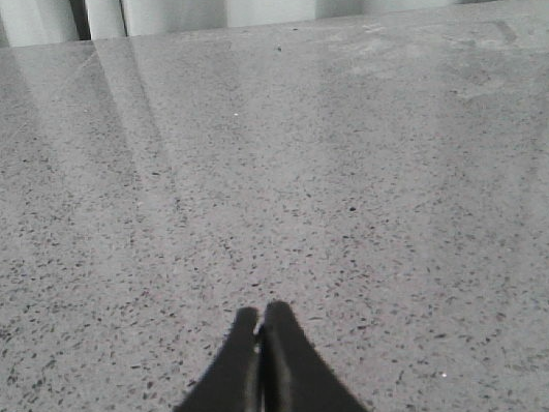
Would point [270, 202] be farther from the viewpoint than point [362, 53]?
nope
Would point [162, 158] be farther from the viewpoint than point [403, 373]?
yep
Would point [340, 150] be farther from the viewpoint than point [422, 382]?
yep
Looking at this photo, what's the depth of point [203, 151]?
33.6 cm
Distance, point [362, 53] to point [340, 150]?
20.1 cm
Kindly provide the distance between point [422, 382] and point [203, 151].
21.1 cm
